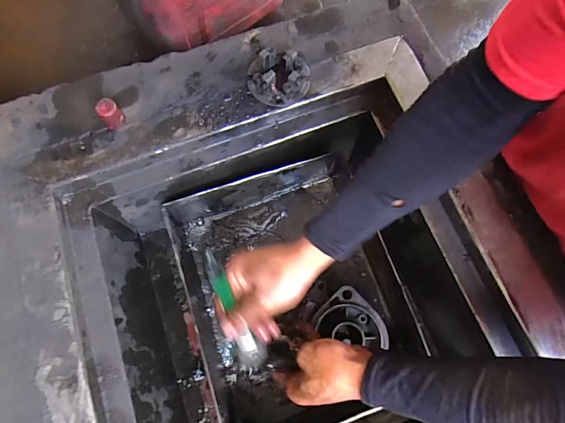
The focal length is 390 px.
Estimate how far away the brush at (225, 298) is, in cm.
43.7
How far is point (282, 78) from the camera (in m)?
0.466
